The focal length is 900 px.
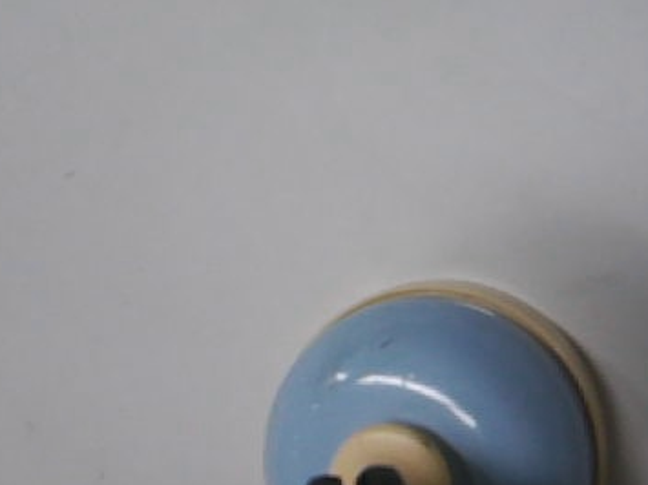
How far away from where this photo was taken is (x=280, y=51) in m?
0.195

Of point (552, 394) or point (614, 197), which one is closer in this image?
point (552, 394)

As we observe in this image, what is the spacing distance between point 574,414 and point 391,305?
0.120 feet

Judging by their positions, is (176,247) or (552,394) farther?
(176,247)

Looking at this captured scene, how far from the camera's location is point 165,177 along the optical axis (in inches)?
7.98

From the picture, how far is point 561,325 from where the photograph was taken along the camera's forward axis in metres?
0.175

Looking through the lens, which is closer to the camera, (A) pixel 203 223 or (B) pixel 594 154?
(B) pixel 594 154

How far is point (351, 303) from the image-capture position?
0.617 feet

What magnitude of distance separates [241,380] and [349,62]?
72mm

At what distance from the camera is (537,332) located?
0.538 feet

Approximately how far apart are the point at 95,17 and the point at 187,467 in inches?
4.08

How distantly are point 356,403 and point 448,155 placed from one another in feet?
0.195

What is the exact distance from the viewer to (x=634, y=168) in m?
0.172

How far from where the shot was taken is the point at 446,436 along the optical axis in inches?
5.64

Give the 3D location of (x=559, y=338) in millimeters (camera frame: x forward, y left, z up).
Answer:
(168, -44, -18)

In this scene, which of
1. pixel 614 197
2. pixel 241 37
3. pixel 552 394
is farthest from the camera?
pixel 241 37

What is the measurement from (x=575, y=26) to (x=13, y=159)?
0.424 ft

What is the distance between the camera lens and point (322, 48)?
19.2cm

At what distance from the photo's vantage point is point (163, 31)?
204 millimetres

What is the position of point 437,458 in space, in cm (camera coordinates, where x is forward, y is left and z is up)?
(13.8, -1.8, -3.4)

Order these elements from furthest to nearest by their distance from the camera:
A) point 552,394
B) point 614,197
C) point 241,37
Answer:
point 241,37 > point 614,197 > point 552,394

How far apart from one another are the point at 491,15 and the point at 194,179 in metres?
0.072

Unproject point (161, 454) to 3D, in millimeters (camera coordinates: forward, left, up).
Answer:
(201, 37, -48)
